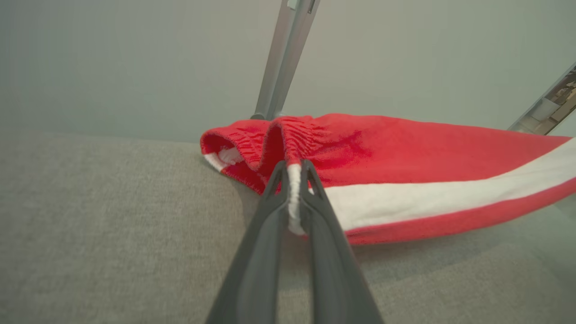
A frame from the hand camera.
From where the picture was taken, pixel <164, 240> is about 14.2 centimetres away.
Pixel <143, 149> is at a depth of 19.9 centimetres.
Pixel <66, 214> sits 13.4 centimetres from the camera.
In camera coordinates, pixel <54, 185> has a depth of 14.7 centimetres.
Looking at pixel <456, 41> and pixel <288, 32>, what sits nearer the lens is pixel <288, 32>.
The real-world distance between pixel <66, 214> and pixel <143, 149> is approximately 7.8 centimetres.
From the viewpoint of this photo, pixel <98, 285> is 11.1 centimetres away.
